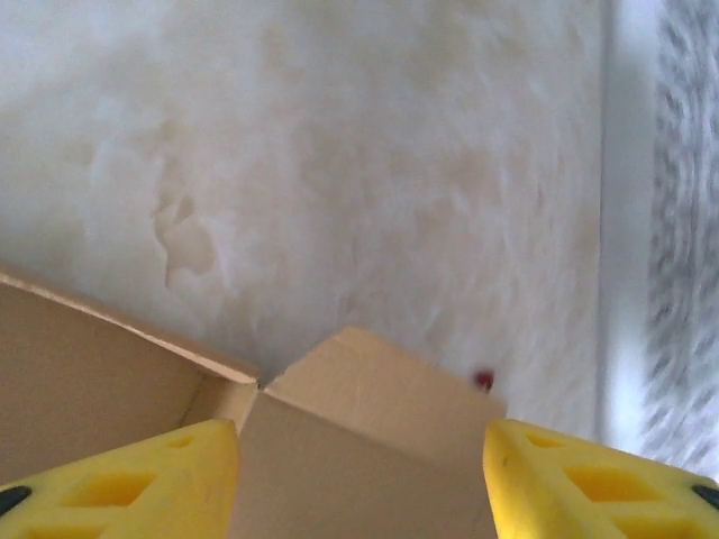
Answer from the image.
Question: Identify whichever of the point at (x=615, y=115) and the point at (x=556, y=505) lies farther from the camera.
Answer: the point at (x=615, y=115)

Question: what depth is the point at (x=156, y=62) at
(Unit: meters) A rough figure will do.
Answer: 0.21 m

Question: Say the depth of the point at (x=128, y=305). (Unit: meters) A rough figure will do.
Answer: 0.21 m

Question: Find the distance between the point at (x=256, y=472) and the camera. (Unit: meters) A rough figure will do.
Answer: 0.20 m

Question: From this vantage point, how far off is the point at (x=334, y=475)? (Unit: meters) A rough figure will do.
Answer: 0.22 m

